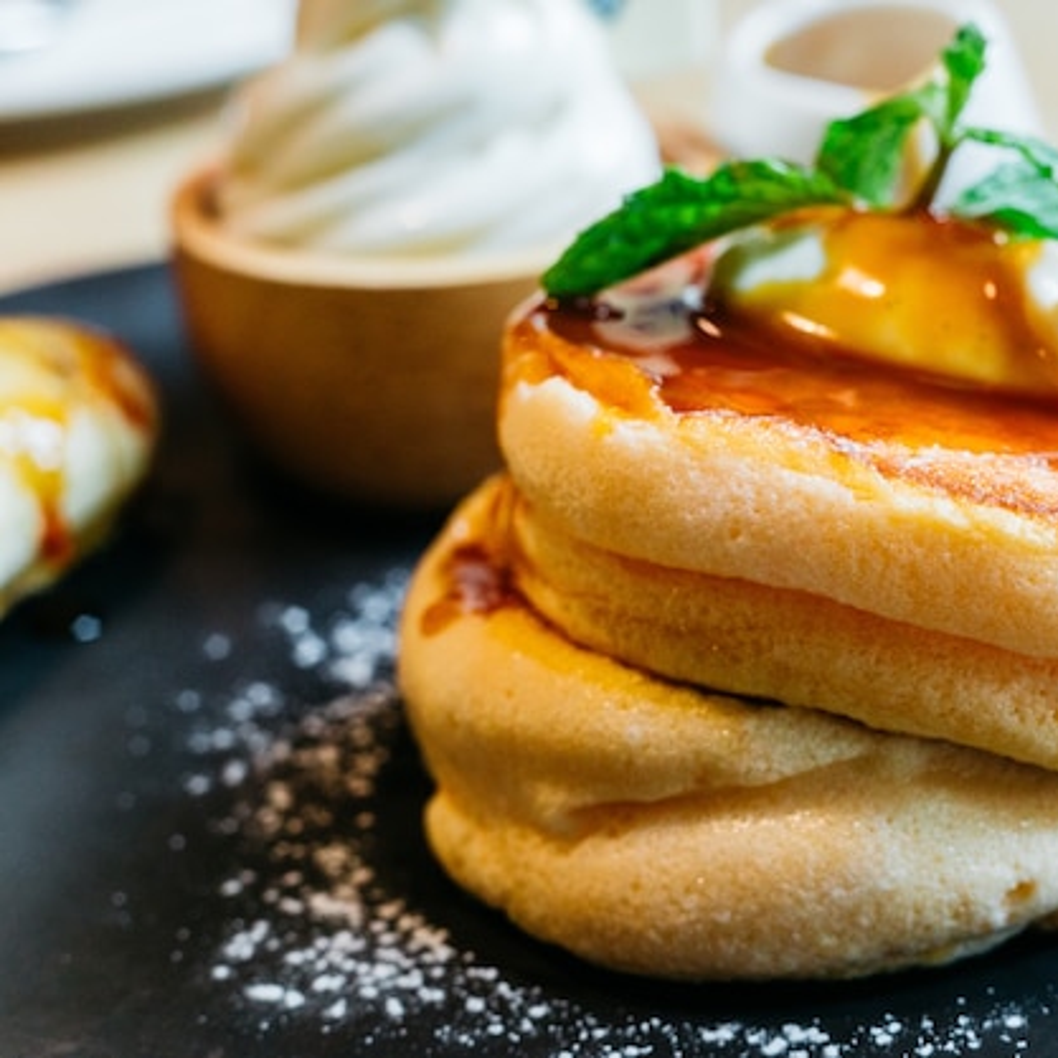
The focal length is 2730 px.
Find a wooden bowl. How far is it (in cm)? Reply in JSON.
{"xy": [348, 359], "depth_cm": 38.3}
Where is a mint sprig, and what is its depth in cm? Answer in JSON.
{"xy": [866, 183], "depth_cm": 31.8}
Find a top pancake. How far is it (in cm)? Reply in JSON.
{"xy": [934, 501], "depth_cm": 28.3}
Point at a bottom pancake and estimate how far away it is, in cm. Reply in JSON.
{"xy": [764, 808], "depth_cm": 29.4}
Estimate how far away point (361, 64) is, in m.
0.387
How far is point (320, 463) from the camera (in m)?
0.396
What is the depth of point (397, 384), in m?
0.385
